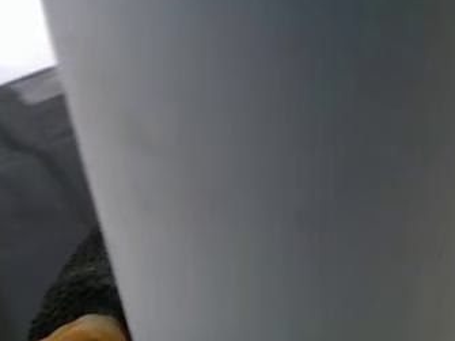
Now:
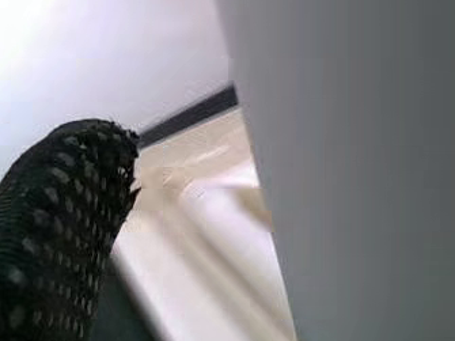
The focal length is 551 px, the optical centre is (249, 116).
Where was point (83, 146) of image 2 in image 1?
on the gripper
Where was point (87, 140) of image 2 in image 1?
on the gripper
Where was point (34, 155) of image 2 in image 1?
on the gripper
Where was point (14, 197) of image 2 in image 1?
on the gripper
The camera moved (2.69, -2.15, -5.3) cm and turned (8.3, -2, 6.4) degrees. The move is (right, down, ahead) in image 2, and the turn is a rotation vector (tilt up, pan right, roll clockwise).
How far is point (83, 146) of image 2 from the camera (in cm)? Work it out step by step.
Same point in image 1: it moves with the camera, so can't triangulate
Depth by eye ≈ 8.1 cm
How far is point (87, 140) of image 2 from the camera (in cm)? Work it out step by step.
Same point in image 1: it moves with the camera, so can't triangulate
Depth by eye ≈ 8.2 cm
